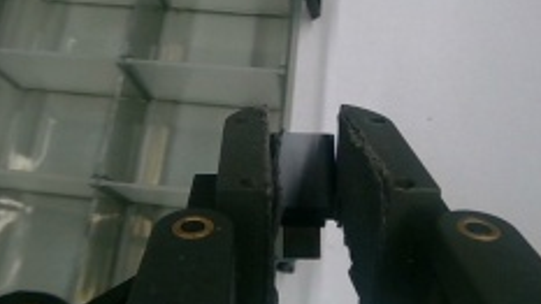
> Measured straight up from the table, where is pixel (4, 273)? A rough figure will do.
0 cm.
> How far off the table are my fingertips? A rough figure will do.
11 cm.
